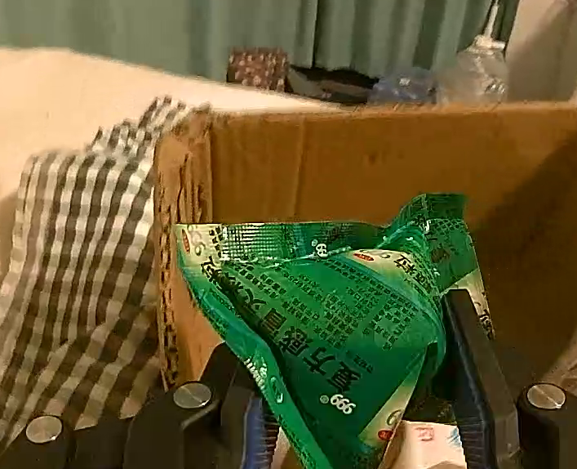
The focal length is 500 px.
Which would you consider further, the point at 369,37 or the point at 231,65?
the point at 369,37

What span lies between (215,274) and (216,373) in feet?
0.068

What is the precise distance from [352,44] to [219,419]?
2250 millimetres

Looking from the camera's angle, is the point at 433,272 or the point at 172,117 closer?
the point at 433,272

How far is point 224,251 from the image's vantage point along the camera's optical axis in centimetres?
10.8

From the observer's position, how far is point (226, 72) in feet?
5.453

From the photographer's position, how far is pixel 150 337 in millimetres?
289

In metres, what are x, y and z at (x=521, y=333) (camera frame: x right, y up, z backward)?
(0.162, -0.074, -0.325)

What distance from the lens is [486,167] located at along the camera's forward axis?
11.44 inches

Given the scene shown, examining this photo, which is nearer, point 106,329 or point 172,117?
point 106,329

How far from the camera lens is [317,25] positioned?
209.7cm

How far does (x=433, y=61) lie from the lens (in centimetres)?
199.2

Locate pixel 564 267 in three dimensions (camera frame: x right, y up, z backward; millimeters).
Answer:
(203, -29, -335)

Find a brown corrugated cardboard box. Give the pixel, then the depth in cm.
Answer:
(386, 163), 27.0 cm

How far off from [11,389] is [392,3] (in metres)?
2.072

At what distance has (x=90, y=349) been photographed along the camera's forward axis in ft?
0.898

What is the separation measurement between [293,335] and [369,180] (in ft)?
0.629

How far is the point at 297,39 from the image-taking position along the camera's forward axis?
6.934ft
